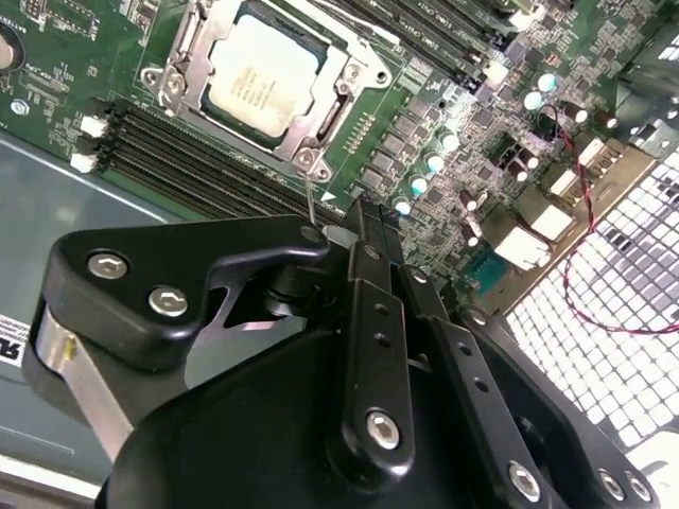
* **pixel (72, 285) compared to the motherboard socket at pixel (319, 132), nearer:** Pixel (72, 285)
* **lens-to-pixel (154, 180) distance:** 23.5cm
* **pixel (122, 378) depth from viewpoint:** 6.8cm
